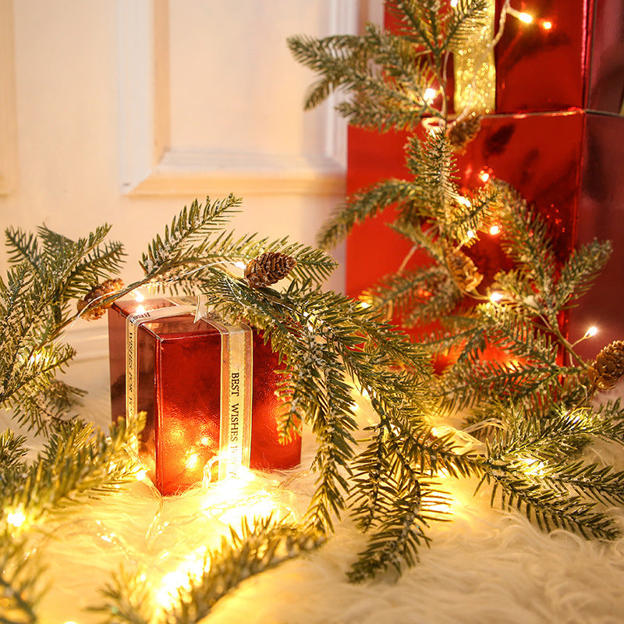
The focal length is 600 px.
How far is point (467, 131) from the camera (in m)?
0.815
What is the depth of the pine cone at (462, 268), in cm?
85.9
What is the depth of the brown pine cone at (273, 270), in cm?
58.0
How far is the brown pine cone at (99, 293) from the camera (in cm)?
63.7
